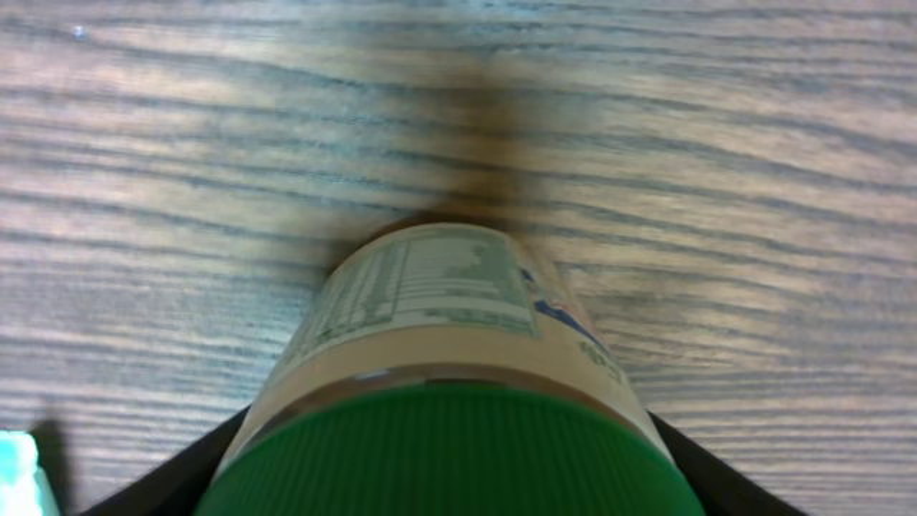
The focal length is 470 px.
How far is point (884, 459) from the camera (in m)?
0.14
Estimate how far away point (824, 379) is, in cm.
12.5
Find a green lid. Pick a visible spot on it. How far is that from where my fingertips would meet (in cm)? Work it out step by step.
Where the fingertips would meet: pixel (453, 426), depth ≈ 9.5 cm
Green lid: pixel (440, 449), depth ≈ 4.8 cm
Ahead = object depth − fingertip depth = 4.8 − 9.5 = -4.7 cm
Right of the fingertips ≈ -0.1 cm
Down from the fingertips ≈ -1.5 cm
Straight-line distance = √(ahead² + right² + down²) = √((-4.7)² + (-0.1)² + (-1.5)²) = 4.9 cm
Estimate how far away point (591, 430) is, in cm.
5.4
